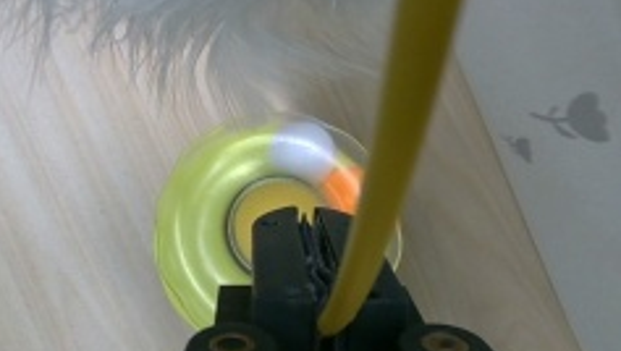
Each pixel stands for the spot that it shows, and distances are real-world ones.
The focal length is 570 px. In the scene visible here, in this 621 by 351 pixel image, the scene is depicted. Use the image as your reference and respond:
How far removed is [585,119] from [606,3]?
4.4 cm

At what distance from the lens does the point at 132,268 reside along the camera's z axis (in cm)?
26.5

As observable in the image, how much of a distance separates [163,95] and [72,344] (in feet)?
0.420

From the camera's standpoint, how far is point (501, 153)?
276mm

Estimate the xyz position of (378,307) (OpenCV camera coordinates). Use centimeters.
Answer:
(0.9, 1.9, 8.1)

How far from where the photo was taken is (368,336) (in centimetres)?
8.1

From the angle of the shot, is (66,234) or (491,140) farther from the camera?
(491,140)

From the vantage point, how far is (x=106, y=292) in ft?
0.861

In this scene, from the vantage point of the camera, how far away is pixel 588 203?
22.7cm

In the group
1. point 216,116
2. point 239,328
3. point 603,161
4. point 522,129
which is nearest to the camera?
point 239,328

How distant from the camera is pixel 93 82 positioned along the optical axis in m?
0.267

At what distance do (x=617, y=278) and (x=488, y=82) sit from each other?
0.095 meters

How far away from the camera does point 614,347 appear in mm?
252

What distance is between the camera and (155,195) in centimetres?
26.8

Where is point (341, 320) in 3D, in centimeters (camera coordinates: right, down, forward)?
(0.4, 2.1, 8.1)

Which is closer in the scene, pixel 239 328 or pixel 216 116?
pixel 239 328

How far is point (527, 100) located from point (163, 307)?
18.3 centimetres

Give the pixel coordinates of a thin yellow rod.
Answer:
(407, 103)
